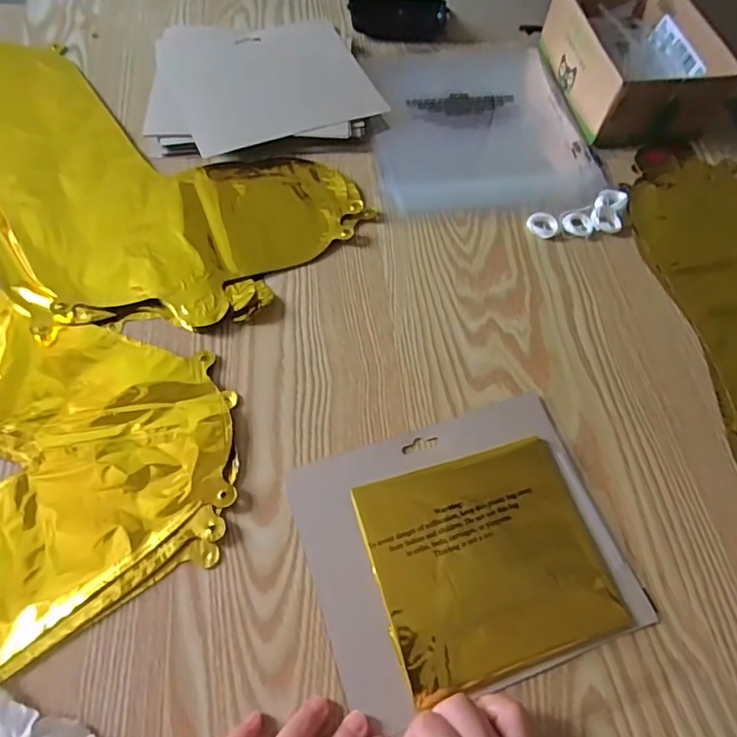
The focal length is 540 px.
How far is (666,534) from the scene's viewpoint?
36.4 cm

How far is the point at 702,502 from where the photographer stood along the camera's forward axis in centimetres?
37.6

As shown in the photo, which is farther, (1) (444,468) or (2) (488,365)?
(2) (488,365)

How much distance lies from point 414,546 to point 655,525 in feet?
0.54

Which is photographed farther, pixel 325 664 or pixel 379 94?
pixel 379 94

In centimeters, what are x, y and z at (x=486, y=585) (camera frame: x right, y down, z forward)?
(7.3, 13.4, 33.5)

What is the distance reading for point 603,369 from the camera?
0.42 meters

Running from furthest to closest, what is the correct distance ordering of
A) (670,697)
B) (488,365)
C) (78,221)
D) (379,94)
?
(379,94)
(78,221)
(488,365)
(670,697)

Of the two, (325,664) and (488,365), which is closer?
(325,664)

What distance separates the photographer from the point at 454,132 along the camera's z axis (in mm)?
559

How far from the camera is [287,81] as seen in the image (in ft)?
1.85

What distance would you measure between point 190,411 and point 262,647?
0.16 metres

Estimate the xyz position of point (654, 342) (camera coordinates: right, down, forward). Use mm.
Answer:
(233, -21, 443)

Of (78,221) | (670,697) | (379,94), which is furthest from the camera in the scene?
(379,94)

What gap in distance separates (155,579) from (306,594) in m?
0.09

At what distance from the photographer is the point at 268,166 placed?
1.706 feet

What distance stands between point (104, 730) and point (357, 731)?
137 millimetres

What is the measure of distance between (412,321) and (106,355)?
0.23 meters

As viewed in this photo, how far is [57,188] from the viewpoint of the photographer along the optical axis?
0.49m

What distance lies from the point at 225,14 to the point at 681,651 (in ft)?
2.48

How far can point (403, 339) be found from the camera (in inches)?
16.94

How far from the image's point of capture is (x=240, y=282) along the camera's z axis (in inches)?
17.59

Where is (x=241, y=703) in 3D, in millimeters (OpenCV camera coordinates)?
(-71, 188, 305)
